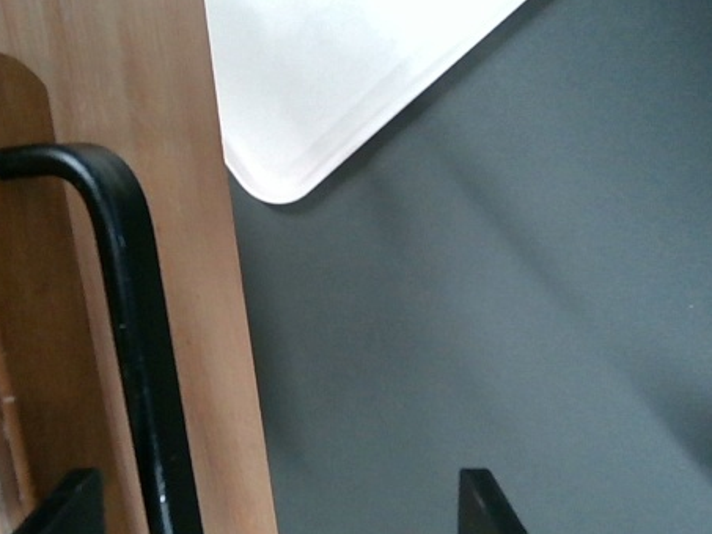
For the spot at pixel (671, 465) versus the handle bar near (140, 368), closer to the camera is the handle bar near (140, 368).
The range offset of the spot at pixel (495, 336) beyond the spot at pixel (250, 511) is 13.6 centimeters.
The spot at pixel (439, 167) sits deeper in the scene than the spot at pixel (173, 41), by 15.6 centimeters.
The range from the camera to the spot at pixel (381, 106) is 36.0 centimeters.
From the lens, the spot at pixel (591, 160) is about 33.5 centimeters away.
